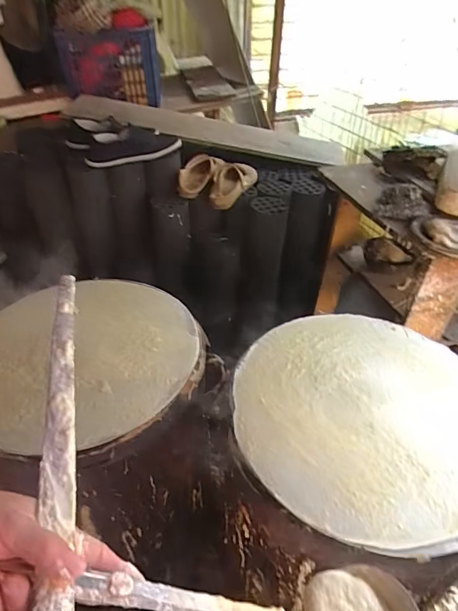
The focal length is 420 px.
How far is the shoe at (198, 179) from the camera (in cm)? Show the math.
Edge pixels: (213, 158), (179, 193)
Real size across the line of sight ≈ 13.5 cm
Size in pixels = √((213 − 179)² + (193 − 158)²) = 49 px
Distance from the camera = focal length × real size / size in pixels = 420 × 13.5 / 49 = 115.7 cm
